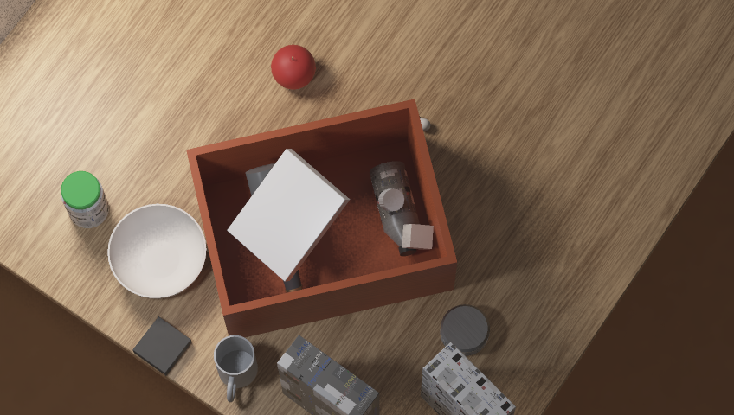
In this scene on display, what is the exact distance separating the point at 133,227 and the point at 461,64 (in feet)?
2.169

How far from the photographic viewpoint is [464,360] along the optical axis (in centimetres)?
346.5

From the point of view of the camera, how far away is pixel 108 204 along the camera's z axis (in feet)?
12.320

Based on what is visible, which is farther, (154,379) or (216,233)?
(154,379)

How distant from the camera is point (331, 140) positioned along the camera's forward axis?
3.700 m

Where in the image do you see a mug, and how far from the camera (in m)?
[235,363], 3.670 m

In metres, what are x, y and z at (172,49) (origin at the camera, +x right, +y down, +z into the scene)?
(-0.352, -0.286, 3.855)

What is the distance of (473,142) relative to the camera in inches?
149.49

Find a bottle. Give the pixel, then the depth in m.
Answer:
[402, 215], 3.685 m

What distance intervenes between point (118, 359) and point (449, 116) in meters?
1.006

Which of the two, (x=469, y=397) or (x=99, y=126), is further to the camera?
(x=99, y=126)

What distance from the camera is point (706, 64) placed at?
3.841 m

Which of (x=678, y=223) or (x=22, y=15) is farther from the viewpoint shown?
(x=678, y=223)

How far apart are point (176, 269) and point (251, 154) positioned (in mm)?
247

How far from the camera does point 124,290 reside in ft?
12.189

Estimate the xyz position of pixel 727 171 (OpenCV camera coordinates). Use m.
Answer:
(0.766, -0.076, 4.518)

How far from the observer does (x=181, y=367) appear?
3.672 m

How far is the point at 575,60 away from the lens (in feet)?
12.614

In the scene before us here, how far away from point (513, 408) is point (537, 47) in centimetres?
74.5
